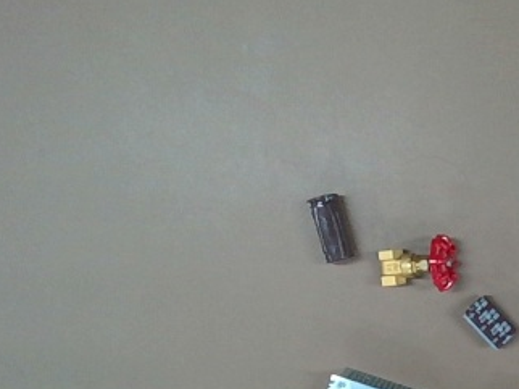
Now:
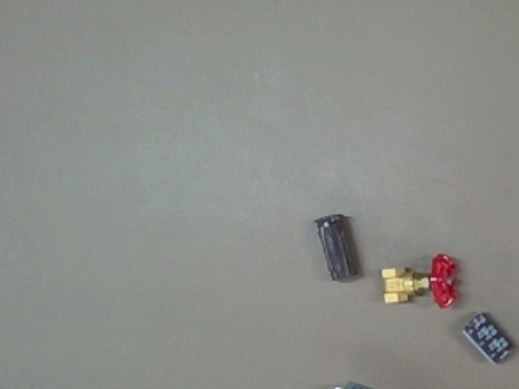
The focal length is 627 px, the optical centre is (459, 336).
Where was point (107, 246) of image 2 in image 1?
[92, 229]
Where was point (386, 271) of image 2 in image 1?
[382, 253]
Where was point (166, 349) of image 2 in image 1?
[156, 336]
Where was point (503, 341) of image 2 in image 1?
[506, 325]
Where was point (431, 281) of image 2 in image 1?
[430, 263]
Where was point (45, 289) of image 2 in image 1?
[30, 274]
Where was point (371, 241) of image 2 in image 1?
[367, 221]
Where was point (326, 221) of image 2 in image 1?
[320, 201]
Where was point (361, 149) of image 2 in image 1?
[356, 124]
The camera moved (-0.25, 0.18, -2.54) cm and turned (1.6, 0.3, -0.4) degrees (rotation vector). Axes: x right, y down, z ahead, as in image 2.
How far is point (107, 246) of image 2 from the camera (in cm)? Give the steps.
Same point in image 1: (92, 229)
Lens distortion: small
With the camera's turn undone = (92, 229) rotated by (-1.6, -0.3, 0.4) degrees = (90, 244)
Disparity in x = 90 - 107 = -17 px
Pixels from centre = 90 - 459 = -369 px
Depth = (focal length * move right - pixels from centre * move ahead) / disparity = (627 * (-0.25) - (-369) * (-2.54)) / (-17) = (-156.75 - 937.26) / (-17) = -1094.01 / (-17) = 64.4 cm
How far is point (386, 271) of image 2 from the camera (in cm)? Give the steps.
Same point in image 1: (382, 253)
Lens distortion: small
With the camera's turn undone = (382, 253) rotated by (-1.6, -0.3, 0.4) degrees = (379, 270)
Disparity in x = 379 - 386 = -7 px, too small to triangulate
Estimated depth ≈ 61.3 cm
